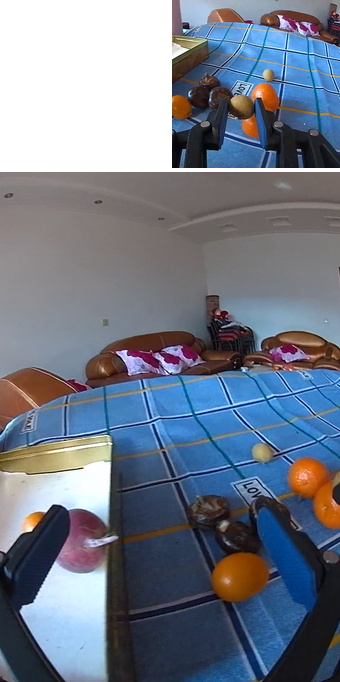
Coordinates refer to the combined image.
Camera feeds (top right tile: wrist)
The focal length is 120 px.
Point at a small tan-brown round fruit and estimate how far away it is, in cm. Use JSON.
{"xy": [241, 107], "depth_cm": 10.9}
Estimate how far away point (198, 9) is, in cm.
213.9
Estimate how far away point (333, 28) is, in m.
2.691
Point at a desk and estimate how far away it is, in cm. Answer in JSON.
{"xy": [326, 92], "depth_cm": 21.8}
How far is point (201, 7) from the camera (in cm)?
213.5
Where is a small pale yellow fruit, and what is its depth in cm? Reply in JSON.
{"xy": [267, 74], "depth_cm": 25.1}
